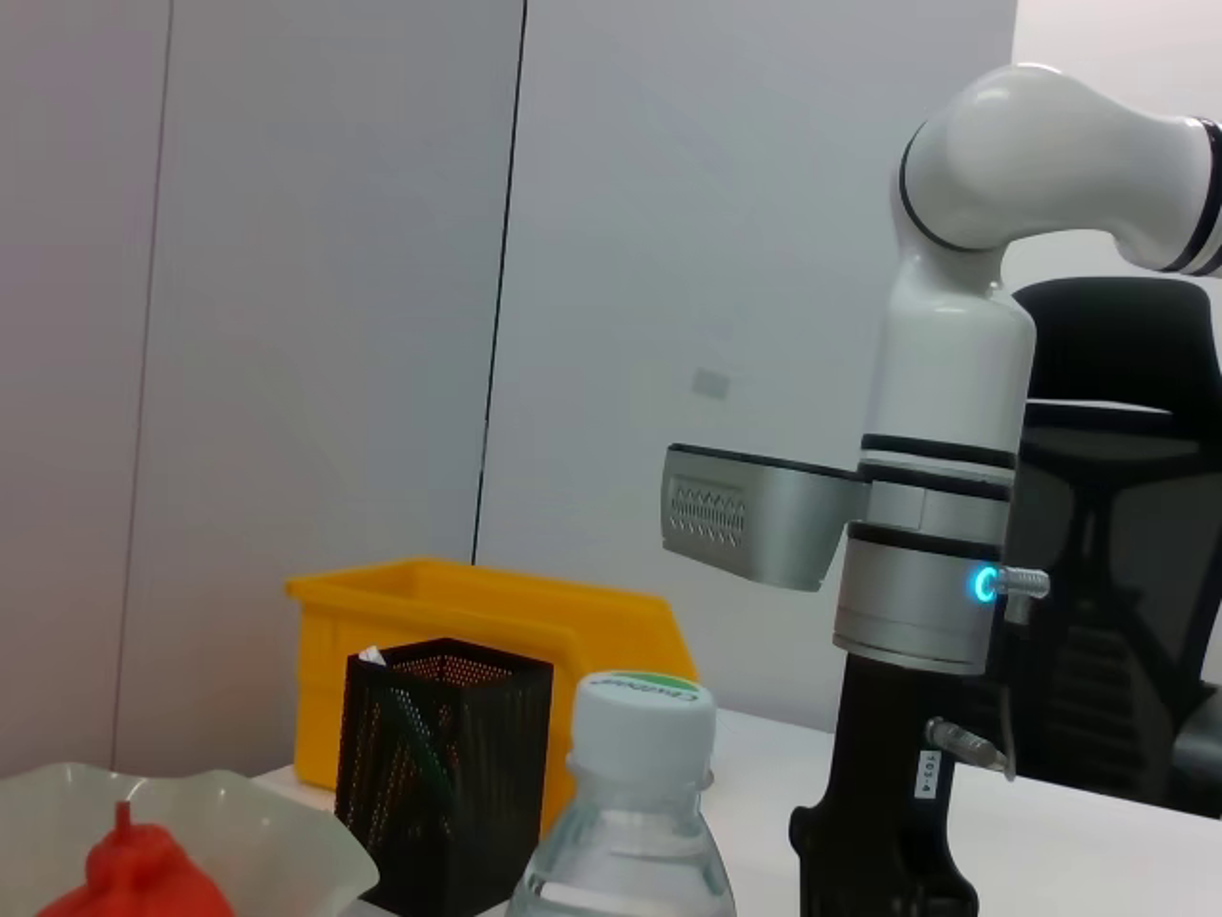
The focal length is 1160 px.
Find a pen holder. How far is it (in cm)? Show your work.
Pixel: (443, 744)
Endpoints: (338, 770), (543, 787)
Size in the image = sqrt((543 - 338)^2 + (787 - 770)^2) = 206 px
Physical size ≈ 9.6 cm
Distance from the camera = focal length * physical size / size in the image = 1160 * 9.6 / 206 = 54.1 cm
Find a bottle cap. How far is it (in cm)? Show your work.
Pixel: (642, 726)
Endpoints: (573, 724), (714, 731)
Size in the image = sqrt((714 - 573)^2 + (731 - 724)^2) = 141 px
Physical size ≈ 3.1 cm
Distance from the camera = focal length * physical size / size in the image = 1160 * 3.1 / 141 = 25.5 cm
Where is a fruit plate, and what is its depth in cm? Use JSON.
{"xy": [281, 858], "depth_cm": 47.9}
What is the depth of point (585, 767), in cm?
25.1
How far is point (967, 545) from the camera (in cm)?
40.2
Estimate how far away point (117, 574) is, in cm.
63.5
